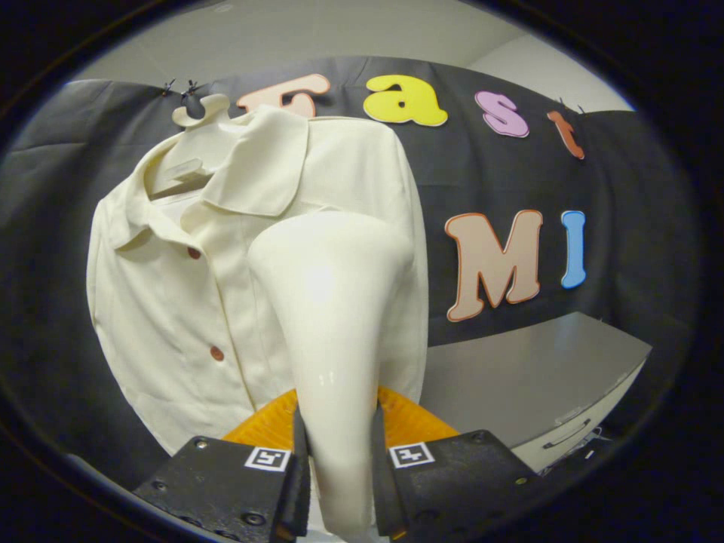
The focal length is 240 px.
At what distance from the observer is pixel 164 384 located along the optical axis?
163mm

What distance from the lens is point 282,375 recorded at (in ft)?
0.572

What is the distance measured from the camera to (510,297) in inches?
23.63

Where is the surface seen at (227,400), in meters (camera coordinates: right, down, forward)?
(-0.125, 0.139, 0.172)

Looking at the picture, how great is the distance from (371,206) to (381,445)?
0.586ft

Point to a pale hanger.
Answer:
(213, 115)

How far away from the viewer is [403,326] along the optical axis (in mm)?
186

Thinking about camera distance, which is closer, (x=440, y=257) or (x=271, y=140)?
(x=271, y=140)

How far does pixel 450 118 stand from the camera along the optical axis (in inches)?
20.46

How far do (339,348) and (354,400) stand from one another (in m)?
0.027

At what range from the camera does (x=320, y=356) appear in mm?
94

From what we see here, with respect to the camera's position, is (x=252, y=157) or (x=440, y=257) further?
(x=440, y=257)

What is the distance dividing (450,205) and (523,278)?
327 mm

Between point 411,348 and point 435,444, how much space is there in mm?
129

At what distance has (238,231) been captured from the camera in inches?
6.73

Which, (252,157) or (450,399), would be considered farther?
(450,399)

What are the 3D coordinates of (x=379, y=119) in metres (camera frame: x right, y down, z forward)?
(0.055, -0.458, 0.517)

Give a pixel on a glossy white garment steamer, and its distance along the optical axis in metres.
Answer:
(329, 302), 0.101 metres

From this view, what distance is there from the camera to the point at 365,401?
9.0cm
